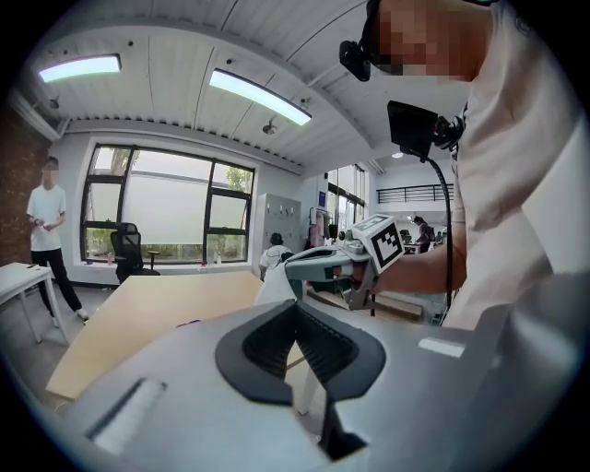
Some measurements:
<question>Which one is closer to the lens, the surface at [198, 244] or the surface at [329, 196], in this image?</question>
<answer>the surface at [198, 244]</answer>
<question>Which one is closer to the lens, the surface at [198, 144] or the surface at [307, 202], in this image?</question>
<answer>the surface at [198, 144]</answer>
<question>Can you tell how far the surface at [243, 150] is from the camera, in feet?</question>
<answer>~8.5 feet</answer>
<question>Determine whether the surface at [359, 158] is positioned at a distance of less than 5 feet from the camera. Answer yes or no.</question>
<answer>no</answer>
